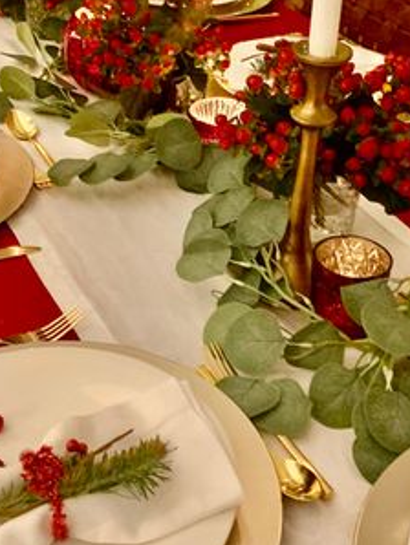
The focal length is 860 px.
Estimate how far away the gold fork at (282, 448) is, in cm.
60.3
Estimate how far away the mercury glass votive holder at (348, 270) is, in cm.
73.9
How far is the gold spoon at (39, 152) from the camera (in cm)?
104.5
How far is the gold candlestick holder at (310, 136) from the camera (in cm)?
71.3
